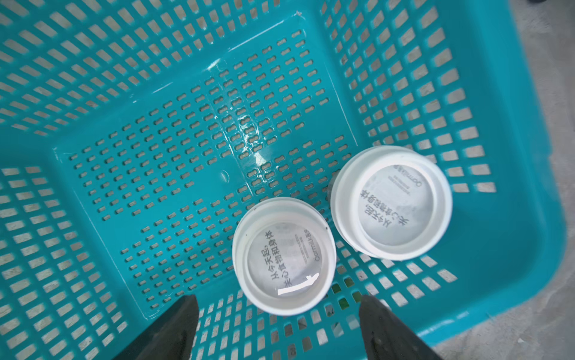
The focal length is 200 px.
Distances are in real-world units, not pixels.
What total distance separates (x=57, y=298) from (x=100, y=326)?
41mm

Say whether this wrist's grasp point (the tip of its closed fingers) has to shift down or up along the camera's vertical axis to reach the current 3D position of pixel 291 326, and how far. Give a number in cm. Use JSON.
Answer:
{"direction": "down", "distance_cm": 4.5}

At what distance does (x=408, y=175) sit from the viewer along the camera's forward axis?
4.97 inches

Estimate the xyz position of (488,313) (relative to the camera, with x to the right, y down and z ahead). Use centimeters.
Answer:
(10.9, 6.1, 10.5)

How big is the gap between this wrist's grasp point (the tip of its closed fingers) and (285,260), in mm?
39

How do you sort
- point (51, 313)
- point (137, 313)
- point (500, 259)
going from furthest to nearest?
point (137, 313) → point (51, 313) → point (500, 259)

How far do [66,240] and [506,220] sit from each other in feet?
1.094

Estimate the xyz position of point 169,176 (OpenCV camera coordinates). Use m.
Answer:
(-0.107, -0.010, 0.195)

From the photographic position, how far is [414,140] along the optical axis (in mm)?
151

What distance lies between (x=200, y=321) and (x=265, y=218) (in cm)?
14.0

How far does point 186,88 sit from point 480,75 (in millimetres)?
209

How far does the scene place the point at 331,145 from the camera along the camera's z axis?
0.633 feet

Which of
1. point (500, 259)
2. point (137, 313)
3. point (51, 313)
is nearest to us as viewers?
point (500, 259)

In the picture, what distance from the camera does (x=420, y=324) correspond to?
110mm

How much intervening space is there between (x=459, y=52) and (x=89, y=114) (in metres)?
0.275

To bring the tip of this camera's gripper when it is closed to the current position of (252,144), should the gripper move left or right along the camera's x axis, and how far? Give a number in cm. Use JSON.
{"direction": "left", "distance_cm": 2.7}

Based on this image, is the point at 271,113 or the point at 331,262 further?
the point at 271,113

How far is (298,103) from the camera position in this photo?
0.619 feet

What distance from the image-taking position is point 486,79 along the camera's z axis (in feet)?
0.324

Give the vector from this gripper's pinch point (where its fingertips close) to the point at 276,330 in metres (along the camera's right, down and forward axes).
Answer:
(-0.003, 0.049, 0.054)

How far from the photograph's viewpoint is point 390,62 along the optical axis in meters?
0.143

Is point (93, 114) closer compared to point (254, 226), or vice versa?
point (254, 226)

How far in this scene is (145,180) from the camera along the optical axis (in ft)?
0.639

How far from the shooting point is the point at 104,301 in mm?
191

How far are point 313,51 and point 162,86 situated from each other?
0.143 meters

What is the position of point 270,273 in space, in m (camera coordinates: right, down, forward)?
(-0.007, 0.053, 0.134)
